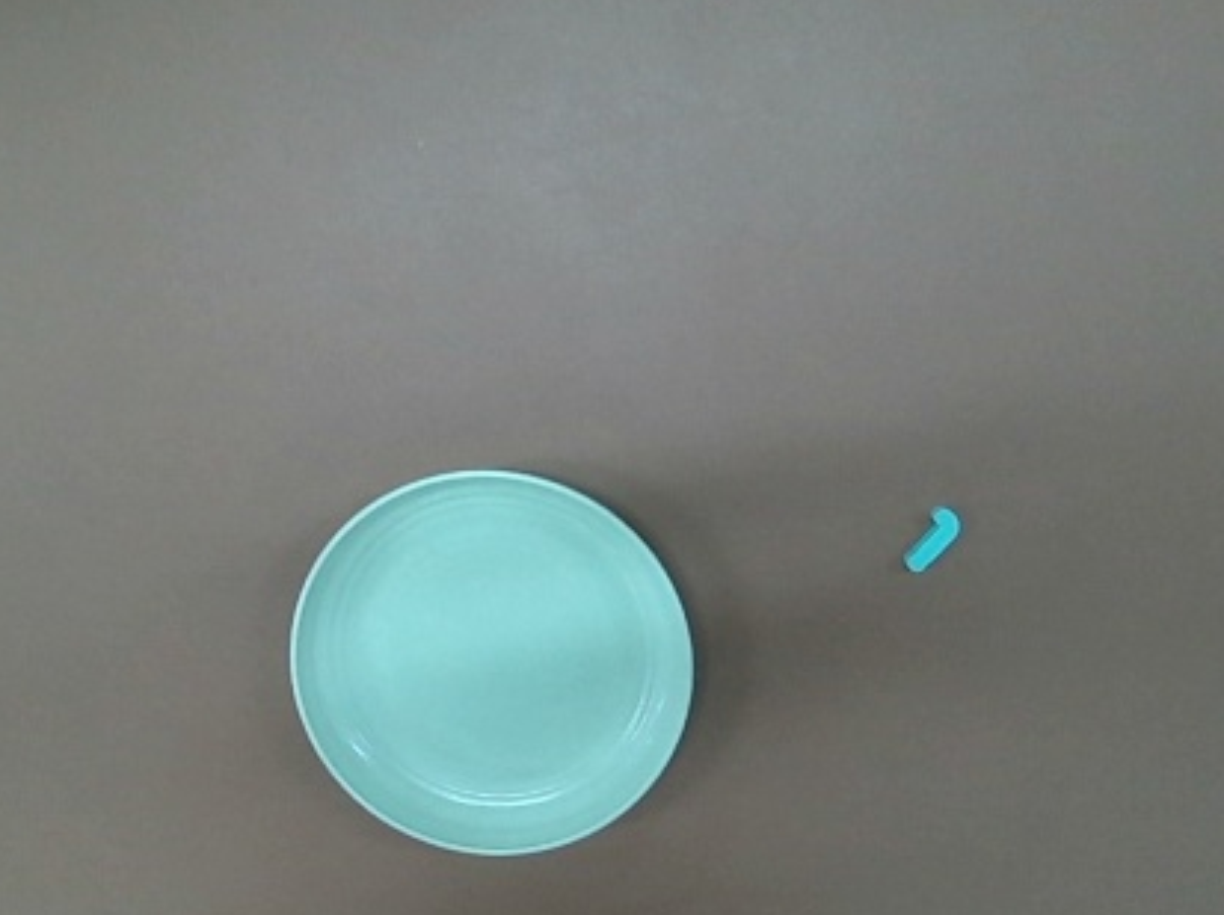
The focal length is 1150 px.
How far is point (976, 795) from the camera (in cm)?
57.4
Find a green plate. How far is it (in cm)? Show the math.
Position in the image: (490, 644)
Endpoints: (349, 521), (632, 803)
Size in the image = √((632 − 349)² + (803 − 521)²) = 400 px
Real size ≈ 19.7 cm
Depth = focal length × real size / size in the image = 1150 × 19.7 / 400 = 56.6 cm
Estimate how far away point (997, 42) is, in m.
0.498
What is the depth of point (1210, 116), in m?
0.495
